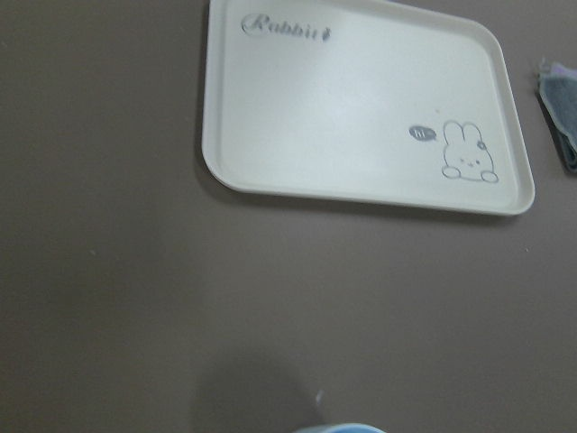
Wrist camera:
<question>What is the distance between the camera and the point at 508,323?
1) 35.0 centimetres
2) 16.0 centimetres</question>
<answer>1) 35.0 centimetres</answer>
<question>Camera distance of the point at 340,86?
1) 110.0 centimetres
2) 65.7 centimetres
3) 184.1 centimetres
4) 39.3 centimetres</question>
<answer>4) 39.3 centimetres</answer>
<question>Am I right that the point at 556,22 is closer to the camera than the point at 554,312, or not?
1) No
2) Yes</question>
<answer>1) No</answer>
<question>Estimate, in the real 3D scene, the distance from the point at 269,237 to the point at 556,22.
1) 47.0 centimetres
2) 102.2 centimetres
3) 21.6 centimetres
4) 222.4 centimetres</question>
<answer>1) 47.0 centimetres</answer>
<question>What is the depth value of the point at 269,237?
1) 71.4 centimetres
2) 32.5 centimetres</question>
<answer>2) 32.5 centimetres</answer>
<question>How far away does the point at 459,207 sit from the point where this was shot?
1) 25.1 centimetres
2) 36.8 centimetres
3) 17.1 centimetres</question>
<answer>2) 36.8 centimetres</answer>
